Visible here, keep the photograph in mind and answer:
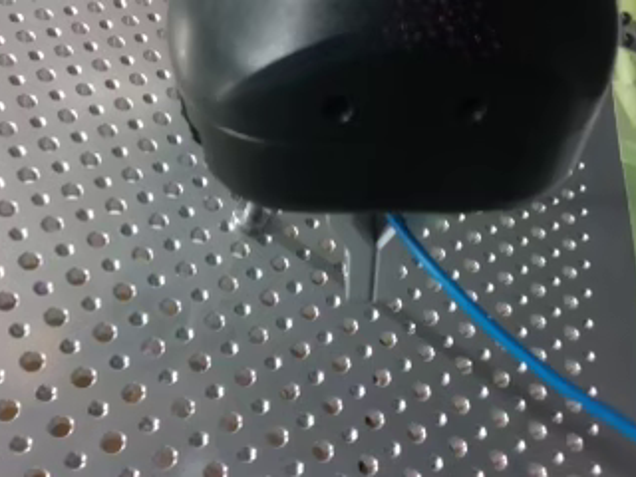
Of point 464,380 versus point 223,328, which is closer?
point 223,328

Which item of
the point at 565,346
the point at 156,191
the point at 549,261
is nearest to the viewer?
the point at 156,191

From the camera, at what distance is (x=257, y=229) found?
298mm

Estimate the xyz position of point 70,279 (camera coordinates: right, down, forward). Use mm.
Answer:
(-107, 18, 262)

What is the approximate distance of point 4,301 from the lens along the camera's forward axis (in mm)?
249

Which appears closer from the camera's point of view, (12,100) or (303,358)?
(303,358)

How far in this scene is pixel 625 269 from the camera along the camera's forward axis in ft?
1.178

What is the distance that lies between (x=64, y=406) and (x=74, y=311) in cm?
4.0

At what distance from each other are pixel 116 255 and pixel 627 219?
308 millimetres

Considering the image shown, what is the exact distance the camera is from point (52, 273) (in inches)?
10.12

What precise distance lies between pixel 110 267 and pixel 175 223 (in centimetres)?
3.7

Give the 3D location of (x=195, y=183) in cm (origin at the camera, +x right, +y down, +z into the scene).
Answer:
(-6.1, -2.7, 30.5)

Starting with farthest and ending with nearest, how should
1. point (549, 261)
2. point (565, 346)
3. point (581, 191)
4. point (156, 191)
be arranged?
point (581, 191) → point (549, 261) → point (565, 346) → point (156, 191)

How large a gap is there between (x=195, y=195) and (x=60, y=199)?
6.1 cm

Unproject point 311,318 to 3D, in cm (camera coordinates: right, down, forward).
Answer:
(-0.3, 3.8, 28.4)

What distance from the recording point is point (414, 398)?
0.900 ft

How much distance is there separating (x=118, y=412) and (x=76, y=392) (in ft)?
0.058

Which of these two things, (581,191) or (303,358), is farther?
(581,191)

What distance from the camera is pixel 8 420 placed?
0.742ft

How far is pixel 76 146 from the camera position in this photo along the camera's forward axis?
29.4 centimetres

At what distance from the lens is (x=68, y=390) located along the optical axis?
0.234 m

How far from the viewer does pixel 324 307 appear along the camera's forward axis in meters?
0.286

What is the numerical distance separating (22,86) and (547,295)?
0.961 feet
